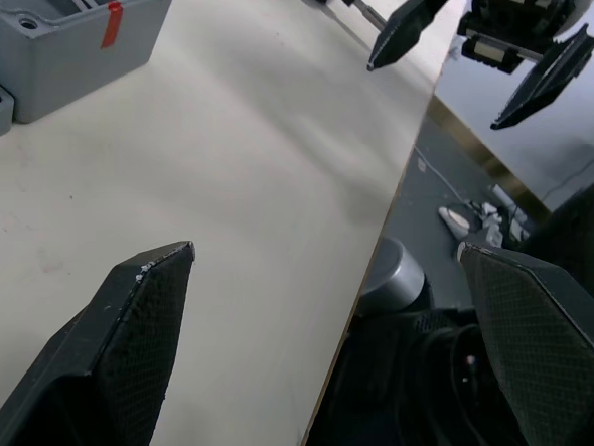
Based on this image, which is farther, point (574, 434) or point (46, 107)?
point (46, 107)

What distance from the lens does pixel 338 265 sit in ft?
0.690

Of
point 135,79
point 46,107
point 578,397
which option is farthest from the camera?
point 135,79

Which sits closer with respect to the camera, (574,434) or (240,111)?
(574,434)

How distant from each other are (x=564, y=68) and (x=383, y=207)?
122 millimetres

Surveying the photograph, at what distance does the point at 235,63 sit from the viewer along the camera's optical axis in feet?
0.798

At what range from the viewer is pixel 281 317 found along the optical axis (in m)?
0.174

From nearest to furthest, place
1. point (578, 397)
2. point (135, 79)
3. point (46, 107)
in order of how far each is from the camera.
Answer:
point (578, 397) → point (46, 107) → point (135, 79)

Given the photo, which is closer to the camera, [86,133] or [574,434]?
[574,434]

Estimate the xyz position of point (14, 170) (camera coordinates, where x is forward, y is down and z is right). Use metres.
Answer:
(0.141, -0.019, -0.103)

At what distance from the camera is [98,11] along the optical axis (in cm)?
14.5

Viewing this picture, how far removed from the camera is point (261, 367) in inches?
6.21

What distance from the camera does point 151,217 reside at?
16.1cm

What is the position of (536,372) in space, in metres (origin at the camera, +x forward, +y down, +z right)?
(0.072, 0.027, 0.044)

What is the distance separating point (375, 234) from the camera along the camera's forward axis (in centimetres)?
24.2

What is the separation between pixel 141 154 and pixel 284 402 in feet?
0.398

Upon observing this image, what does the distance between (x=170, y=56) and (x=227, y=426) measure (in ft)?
0.606

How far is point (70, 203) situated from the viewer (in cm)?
14.7

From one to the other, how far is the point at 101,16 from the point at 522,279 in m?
0.163

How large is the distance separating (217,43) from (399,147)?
15.5 cm

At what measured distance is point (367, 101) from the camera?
0.320 m

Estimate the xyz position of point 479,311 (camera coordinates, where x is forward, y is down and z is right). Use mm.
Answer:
(96, 21, 44)

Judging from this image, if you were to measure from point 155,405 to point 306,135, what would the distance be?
19.8cm
